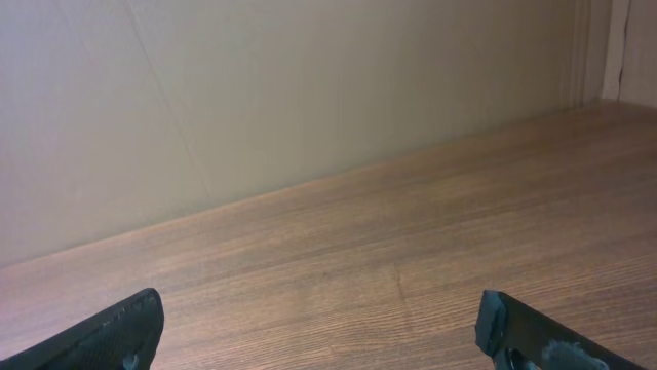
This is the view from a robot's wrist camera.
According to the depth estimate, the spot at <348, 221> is 18.5 inches from the camera.
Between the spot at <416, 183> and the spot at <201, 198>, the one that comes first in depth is the spot at <416, 183>.
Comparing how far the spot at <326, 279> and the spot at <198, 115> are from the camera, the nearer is the spot at <326, 279>.
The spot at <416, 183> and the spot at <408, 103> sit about 6.4 inches from each other.
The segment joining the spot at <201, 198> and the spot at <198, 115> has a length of 6.4 inches.
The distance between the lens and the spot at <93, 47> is 20.6 inches.
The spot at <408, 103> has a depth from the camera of 23.2 inches.
